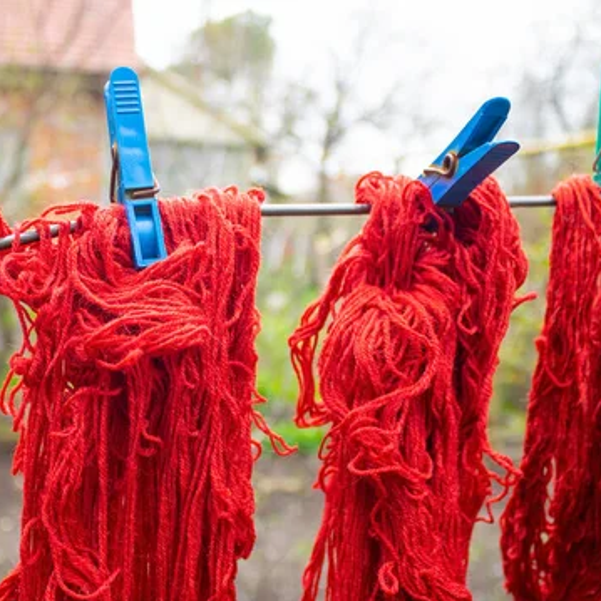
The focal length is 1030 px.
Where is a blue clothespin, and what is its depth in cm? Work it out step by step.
Pixel: (133, 166)
Edge pixels: (118, 69), (148, 265)
Apparent span = √((148 - 118)² + (265 - 69)²) = 198 px
Physical span ≈ 7.3 cm
Distance from the camera = focal length × physical span / apparent span = 1030 × 7.3 / 198 = 38.0 cm
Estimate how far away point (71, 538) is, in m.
0.373
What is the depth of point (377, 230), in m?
0.409
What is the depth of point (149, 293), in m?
0.368
